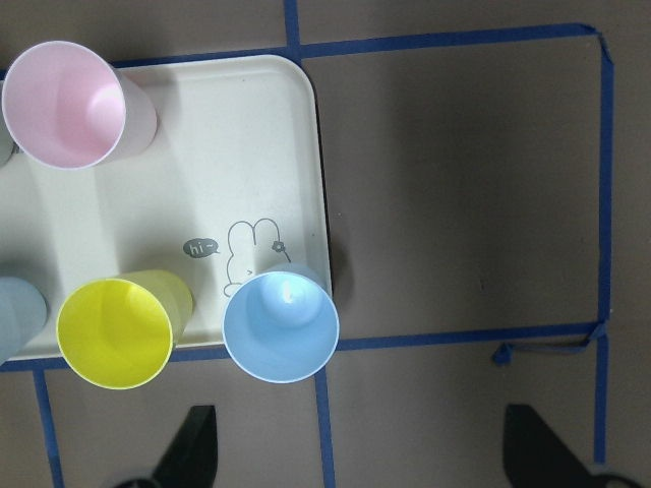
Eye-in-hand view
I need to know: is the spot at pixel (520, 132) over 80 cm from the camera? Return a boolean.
false
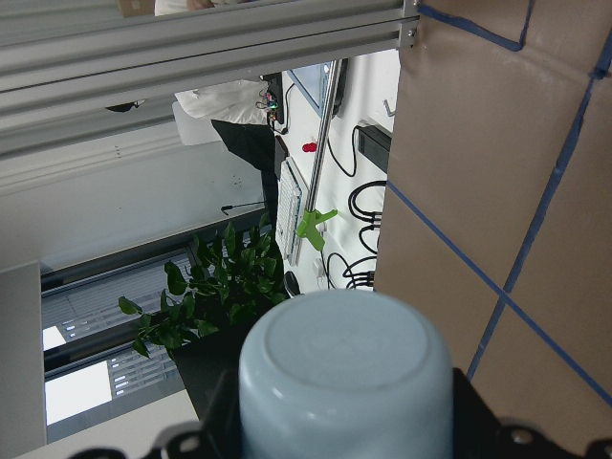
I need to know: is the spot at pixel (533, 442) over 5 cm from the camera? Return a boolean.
true
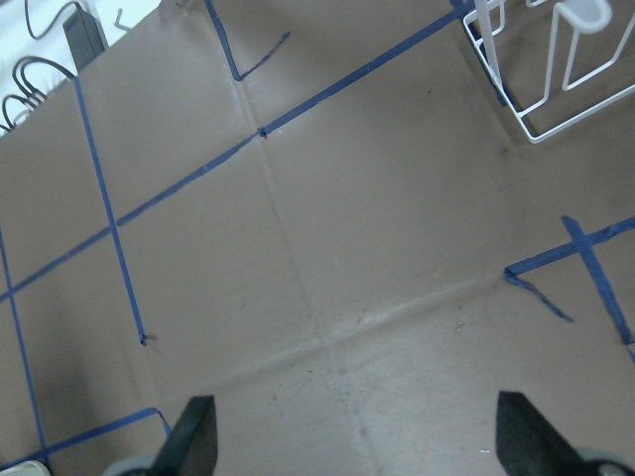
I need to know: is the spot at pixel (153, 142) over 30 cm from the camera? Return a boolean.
true
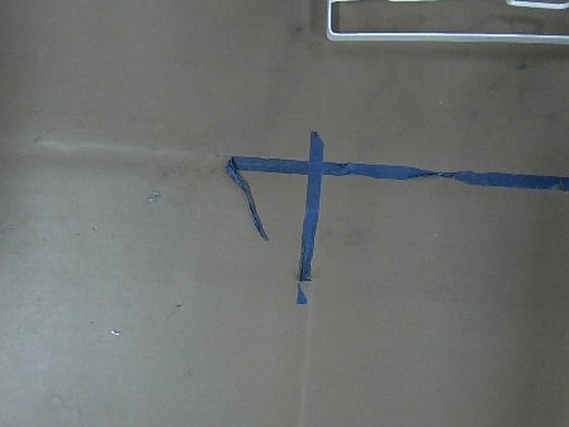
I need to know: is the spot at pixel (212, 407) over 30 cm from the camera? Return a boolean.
true
